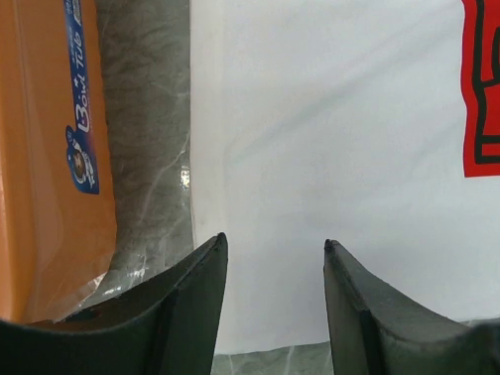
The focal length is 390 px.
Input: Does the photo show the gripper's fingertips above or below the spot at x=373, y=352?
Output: above
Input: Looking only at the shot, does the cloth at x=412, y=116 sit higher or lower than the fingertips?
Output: higher
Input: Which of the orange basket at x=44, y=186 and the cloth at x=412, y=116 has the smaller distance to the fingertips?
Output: the orange basket
